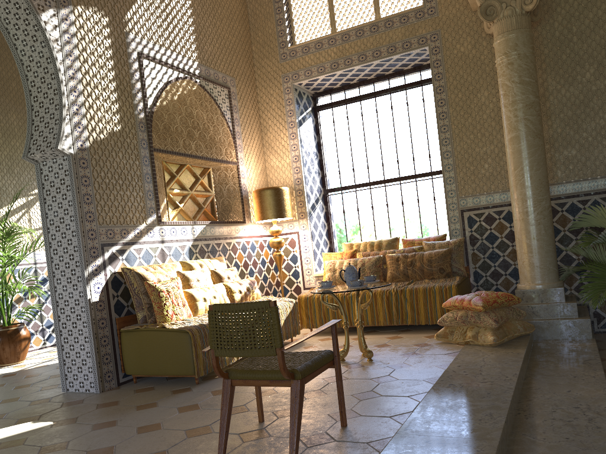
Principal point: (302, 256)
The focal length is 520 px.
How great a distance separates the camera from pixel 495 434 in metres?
3.98

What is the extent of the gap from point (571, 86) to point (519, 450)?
6765 mm

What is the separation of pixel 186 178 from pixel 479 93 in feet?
17.6

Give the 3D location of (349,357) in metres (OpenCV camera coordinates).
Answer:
(0.64, 1.40, 7.20)

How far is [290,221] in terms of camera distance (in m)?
11.0

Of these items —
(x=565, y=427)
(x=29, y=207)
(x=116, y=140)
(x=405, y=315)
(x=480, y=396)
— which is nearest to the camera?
(x=565, y=427)

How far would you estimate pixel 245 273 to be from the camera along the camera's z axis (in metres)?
10.1

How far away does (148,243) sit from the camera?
25.7ft

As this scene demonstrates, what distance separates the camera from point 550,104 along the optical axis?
8.70 metres

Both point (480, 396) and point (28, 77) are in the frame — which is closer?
point (480, 396)

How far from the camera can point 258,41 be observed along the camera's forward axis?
36.3 ft

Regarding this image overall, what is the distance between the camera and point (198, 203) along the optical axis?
372 inches

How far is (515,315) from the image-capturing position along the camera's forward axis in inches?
287

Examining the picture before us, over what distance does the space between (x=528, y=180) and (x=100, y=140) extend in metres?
6.33

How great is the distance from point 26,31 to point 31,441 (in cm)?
499

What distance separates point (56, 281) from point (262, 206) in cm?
411

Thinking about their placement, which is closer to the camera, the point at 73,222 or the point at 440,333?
the point at 73,222

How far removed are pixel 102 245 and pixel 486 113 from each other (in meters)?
6.70

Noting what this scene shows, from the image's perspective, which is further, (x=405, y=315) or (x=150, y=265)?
(x=405, y=315)

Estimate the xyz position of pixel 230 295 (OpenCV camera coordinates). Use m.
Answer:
(-1.15, 0.62, 8.33)

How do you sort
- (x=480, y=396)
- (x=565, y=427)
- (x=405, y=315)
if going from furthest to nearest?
(x=405, y=315) → (x=480, y=396) → (x=565, y=427)

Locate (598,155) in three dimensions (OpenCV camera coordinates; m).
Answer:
(4.76, -1.62, 8.45)

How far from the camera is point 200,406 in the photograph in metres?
5.65
